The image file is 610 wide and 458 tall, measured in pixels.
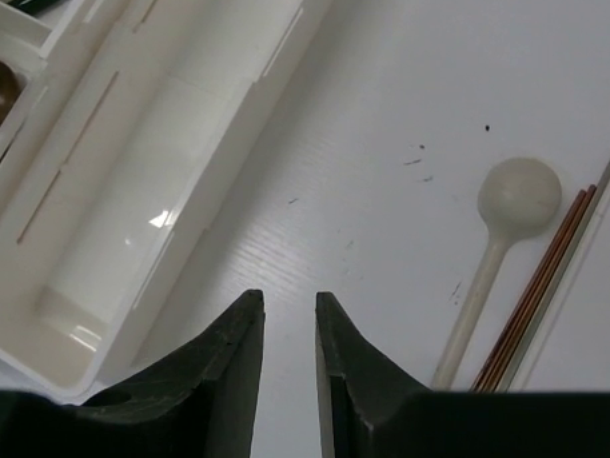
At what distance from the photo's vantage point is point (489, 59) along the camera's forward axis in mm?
343

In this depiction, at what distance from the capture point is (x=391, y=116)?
344mm

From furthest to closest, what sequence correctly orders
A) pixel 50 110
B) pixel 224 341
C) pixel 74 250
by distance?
pixel 74 250 > pixel 50 110 > pixel 224 341

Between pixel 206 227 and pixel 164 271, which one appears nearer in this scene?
pixel 164 271

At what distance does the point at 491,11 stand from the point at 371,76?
9.1 centimetres

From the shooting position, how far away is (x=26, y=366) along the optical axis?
283mm

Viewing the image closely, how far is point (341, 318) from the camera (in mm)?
119

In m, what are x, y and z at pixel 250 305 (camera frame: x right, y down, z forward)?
(-0.014, 0.019, 0.131)

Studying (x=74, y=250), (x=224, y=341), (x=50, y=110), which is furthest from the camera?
(x=74, y=250)

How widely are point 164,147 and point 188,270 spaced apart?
86 mm

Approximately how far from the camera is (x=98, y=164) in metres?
0.35

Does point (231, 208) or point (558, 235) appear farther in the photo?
point (231, 208)

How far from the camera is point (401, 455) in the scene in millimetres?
33

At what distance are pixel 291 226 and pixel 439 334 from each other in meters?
0.11

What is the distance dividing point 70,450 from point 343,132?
12.66 inches

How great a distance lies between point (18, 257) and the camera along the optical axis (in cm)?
31.7

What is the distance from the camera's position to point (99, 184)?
0.35 metres

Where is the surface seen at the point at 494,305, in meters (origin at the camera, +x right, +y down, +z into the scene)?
(0.114, 0.046, 0.313)

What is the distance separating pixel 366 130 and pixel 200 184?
117 millimetres

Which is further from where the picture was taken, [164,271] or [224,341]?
[164,271]

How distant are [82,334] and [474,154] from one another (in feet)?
0.92

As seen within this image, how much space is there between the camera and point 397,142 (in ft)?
1.12

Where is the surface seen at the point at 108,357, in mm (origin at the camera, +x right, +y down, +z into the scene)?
(-106, 70, 283)
